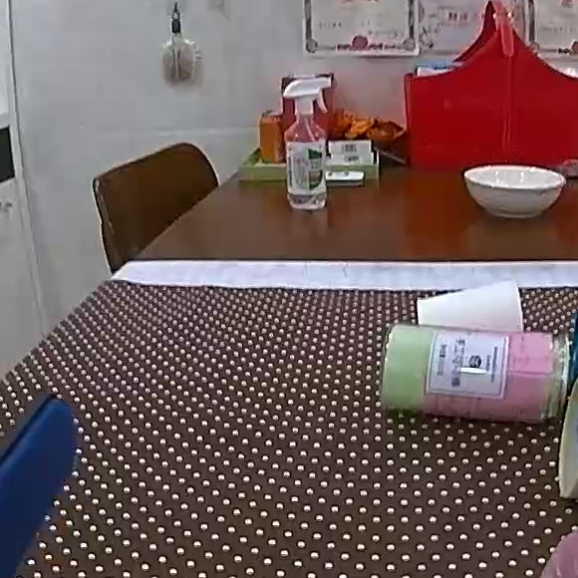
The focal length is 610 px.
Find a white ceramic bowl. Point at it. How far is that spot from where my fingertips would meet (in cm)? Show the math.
Where the fingertips would meet: pixel (322, 381), depth: about 13.1 cm
White ceramic bowl: pixel (509, 190), depth: about 91.0 cm
Ahead = object depth - fingertip depth = 91.0 - 13.1 = 77.9 cm
Right of the fingertips: about 28.5 cm
Down from the fingertips: about -8.2 cm
Total distance = sqrt(ahead^2 + right^2 + down^2) = sqrt(77.9^2 + 28.5^2 + (-8.2)^2) = 83.4 cm
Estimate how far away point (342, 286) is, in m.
0.698
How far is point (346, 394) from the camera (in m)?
0.482
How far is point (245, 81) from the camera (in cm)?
149.7
